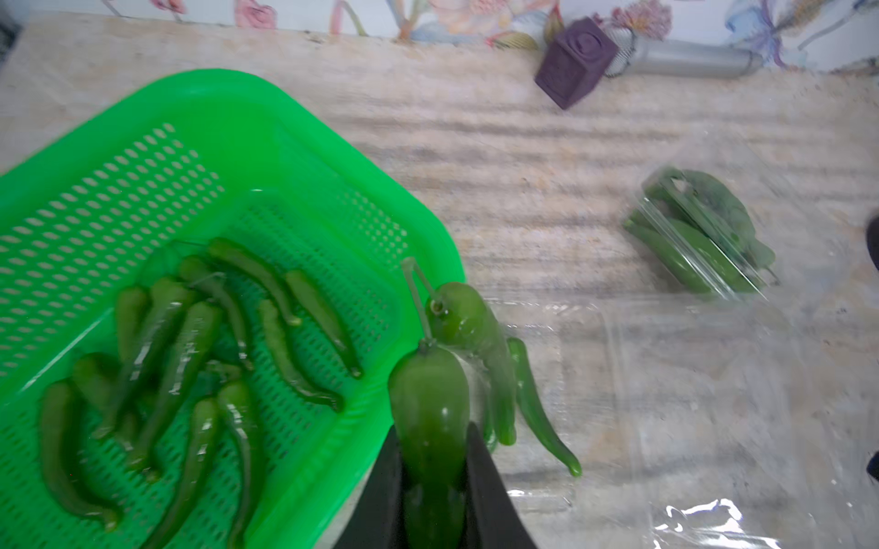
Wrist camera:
Suppose a check flags an error unless the dark purple cube located at (581, 52) sits left of the gripper from the camera's view. Would the check pass?
Answer: no
Which side of the image is free of the dark purple cube located at (581, 52), left or right?
Answer: left
